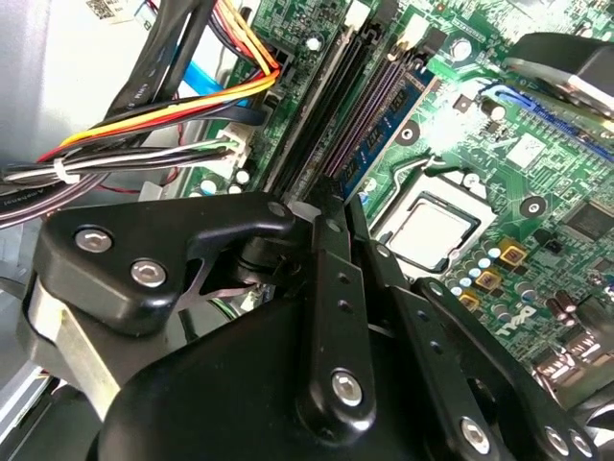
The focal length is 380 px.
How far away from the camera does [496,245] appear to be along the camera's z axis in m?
0.193

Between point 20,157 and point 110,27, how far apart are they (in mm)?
95

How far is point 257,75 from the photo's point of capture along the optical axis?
13.4cm

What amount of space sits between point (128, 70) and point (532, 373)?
29.1cm

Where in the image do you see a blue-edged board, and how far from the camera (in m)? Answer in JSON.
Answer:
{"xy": [389, 119], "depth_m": 0.157}

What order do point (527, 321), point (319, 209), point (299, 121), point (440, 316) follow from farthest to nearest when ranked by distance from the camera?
point (527, 321) > point (299, 121) > point (319, 209) > point (440, 316)

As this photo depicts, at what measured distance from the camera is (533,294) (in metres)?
0.211

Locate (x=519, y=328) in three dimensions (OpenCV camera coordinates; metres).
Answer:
(0.128, 0.061, 0.226)

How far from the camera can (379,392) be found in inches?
3.02

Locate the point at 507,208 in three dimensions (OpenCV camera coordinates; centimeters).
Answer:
(10.0, -0.9, 18.7)

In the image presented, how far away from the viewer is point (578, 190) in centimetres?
18.0

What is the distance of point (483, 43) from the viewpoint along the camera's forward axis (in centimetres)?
15.1

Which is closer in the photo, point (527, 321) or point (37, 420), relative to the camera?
point (37, 420)

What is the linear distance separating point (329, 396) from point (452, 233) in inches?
5.80

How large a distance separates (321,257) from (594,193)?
0.156 meters

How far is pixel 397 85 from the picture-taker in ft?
0.513

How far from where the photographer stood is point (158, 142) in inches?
7.57

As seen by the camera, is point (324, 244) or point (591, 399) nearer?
point (324, 244)
